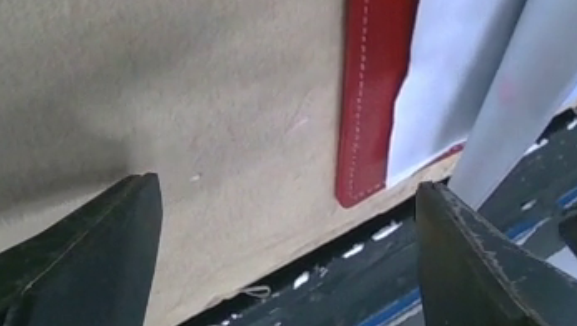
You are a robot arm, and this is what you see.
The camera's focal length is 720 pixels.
Does the spot at pixel (135, 310) appear deeper in the image than the spot at pixel (335, 183)? True or false?
Answer: false
Which is closer: the spot at pixel (210, 178), the spot at pixel (532, 213)?
Answer: the spot at pixel (210, 178)
If I'm looking through this camera, how far away is the spot at pixel (95, 178)? A rough figure will do. Don't use digits.
Answer: one hundred fifty-two millimetres
depth of the spot at pixel (235, 218)
A rough figure will do. Don't use digits.
Answer: one hundred ninety-three millimetres
What's the camera depth reading for the spot at pixel (371, 128)? A rough figure will do. Don't use digits.
Answer: one hundred ninety-three millimetres
